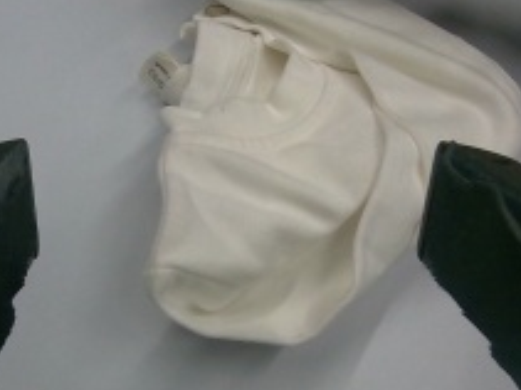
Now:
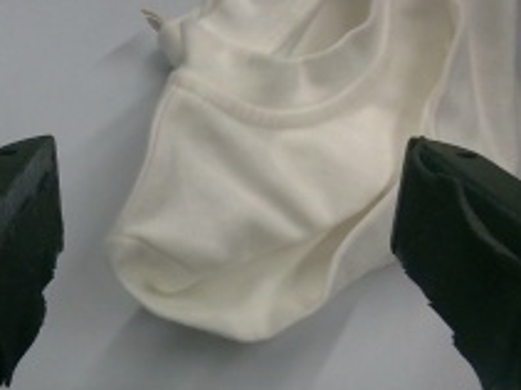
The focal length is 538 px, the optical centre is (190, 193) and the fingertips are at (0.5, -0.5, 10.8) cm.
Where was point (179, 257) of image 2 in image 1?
[214, 276]
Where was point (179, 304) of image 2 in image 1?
[222, 320]
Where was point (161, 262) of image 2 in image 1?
[199, 284]
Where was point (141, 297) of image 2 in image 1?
[185, 320]
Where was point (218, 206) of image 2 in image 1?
[238, 221]
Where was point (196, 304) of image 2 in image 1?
[238, 316]
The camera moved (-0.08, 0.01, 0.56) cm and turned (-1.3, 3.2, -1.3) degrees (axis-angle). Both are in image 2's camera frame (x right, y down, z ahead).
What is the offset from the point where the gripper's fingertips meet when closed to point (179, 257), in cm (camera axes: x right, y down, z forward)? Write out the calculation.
In image 1: (214, 276)
Lens distortion: small
Without the rotation = (214, 276) rotated by (1.3, -3.2, 1.3) degrees = (182, 264)
Disparity in y = 264 - 257 = 7 px, too small to triangulate
Depth ~ 16.0 cm
Right of the camera = (x - centre x) * depth / focal length = (179 - 190) * 16.0 / 538 = -0.3 cm
Down from the camera = (y - centre y) * depth / focal length = (257 - 193) * 16.0 / 538 = 1.9 cm
From the fingertips = (right, down, depth) - fingertips = (-0.3, 1.9, 16.0) - (0.5, -0.5, 10.8) = (-0.8, 2.4, 5.2) cm
Would the fingertips close on that exact spot? no
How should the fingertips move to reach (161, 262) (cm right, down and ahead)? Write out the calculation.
In image 1: (199, 284)
Lens distortion: small
Without the rotation = (199, 284) rotated by (1.3, -3.2, 1.3) degrees = (167, 271)
Disparity in y = 271 - 262 = 9 px, too small to triangulate
Depth ~ 16.1 cm
Right of the camera = (x - centre x) * depth / focal length = (161 - 190) * 16.1 / 538 = -0.9 cm
Down from the camera = (y - centre y) * depth / focal length = (262 - 193) * 16.1 / 538 = 2.1 cm
From the fingertips = (right, down, depth) - fingertips = (-0.9, 2.1, 16.1) - (0.5, -0.5, 10.8) = (-1.4, 2.6, 5.3) cm
Would the fingertips close on that exact spot? no
